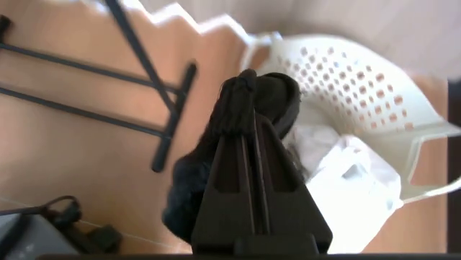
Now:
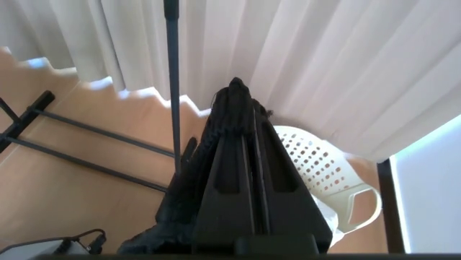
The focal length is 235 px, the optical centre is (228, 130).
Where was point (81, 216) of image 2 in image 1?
[68, 168]
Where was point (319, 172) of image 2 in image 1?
[365, 102]
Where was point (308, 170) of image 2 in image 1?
[348, 99]
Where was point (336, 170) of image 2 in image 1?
[394, 101]
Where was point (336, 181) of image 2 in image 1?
[392, 116]
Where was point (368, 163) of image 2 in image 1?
[435, 81]
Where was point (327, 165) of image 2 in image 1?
[380, 94]
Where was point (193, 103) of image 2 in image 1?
[188, 14]
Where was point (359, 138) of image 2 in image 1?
[432, 47]
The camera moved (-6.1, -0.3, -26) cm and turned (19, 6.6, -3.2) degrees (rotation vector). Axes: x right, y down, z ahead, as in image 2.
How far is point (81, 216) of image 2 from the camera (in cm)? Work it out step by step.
In image 1: (68, 168)
Lens distortion: small
Corrected for the turn = (68, 168) rotated by (-19, -6.6, 3.2) degrees = (-3, 252)
Disparity in x = -3 - 81 = -84 px
Pixels from centre = -3 - 228 = -231 px
Depth = (focal length * move right - pixels from centre * move ahead) / disparity = (235 * (-6.1) - (-231) * (-26)) / (-84) = (-1433.5 - 6006) / (-84) = -7439.5 / (-84) = 88.6 cm
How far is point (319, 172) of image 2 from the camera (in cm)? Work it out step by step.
In image 1: (365, 102)
Lens distortion: small
Corrected for the turn = (365, 102) rotated by (-19, -6.6, 3.2) degrees = (332, 187)
Disparity in y = 187 - 172 = 15 px
Pixels from centre = 187 - 130 = 57 px
Depth = (focal length * move down - pixels from centre * move ahead) / disparity = (235 * (-0.3) - 57 * (-26)) / 15 = (-70.5 - (-1482)) / 15 = 1411.5 / 15 = 94.1 cm
